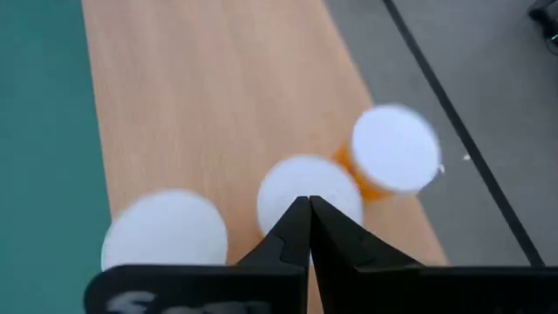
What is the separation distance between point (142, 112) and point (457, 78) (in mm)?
1860

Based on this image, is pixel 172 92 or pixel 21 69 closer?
pixel 172 92

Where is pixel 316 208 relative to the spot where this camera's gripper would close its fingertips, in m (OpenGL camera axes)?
(0.001, 0.002, 0.018)

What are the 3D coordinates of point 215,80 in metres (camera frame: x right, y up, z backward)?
(-0.047, 0.057, -0.205)

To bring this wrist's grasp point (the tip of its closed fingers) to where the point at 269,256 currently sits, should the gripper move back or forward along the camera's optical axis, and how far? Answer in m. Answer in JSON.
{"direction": "back", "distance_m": 0.048}

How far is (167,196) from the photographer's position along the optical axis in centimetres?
10.8

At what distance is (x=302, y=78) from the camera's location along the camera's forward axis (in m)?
0.22

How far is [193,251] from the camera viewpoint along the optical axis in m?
0.10

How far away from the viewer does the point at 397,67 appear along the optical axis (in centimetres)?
156.8

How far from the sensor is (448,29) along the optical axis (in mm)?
1759

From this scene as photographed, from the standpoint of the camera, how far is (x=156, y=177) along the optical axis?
17.4cm

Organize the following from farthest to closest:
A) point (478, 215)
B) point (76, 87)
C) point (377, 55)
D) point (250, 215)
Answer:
point (377, 55) → point (478, 215) → point (76, 87) → point (250, 215)

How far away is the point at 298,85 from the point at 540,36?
2.52 meters

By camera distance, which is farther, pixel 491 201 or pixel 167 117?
pixel 491 201

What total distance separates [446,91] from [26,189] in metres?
1.80

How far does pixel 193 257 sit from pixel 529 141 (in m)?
2.00

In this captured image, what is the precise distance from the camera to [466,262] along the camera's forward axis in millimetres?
1212

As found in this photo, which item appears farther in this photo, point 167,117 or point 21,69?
point 21,69

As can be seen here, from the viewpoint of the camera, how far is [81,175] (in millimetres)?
279

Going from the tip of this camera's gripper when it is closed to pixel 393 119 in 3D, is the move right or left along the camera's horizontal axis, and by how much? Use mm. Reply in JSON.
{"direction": "right", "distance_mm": 46}

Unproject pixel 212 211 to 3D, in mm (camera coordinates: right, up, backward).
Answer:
(-26, -20, -108)

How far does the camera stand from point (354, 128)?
13.5cm

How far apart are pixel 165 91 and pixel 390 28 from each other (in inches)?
71.15

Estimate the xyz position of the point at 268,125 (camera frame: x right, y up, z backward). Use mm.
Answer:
(-8, 23, -198)

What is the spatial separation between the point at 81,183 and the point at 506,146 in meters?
1.86

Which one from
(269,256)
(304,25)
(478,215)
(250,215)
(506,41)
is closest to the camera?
(269,256)

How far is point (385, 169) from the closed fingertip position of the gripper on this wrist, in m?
0.04
